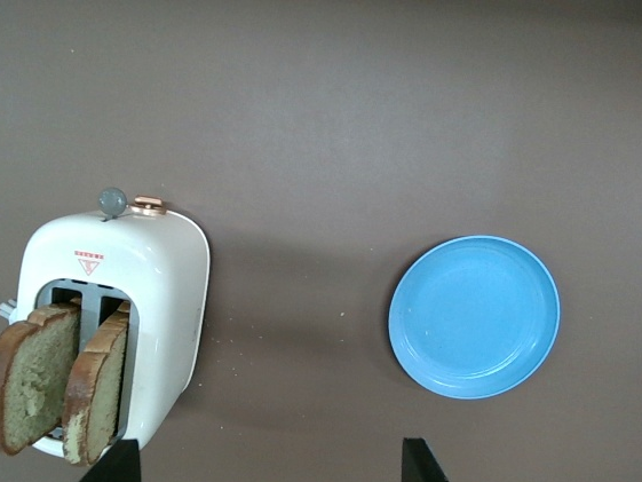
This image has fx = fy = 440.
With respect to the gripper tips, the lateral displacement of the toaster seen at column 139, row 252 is 12 cm to the left.
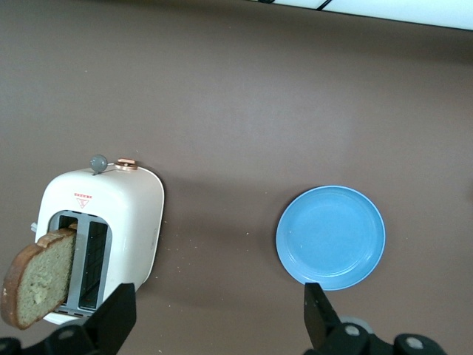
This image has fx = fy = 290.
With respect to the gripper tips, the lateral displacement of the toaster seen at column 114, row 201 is 15 cm to the left.
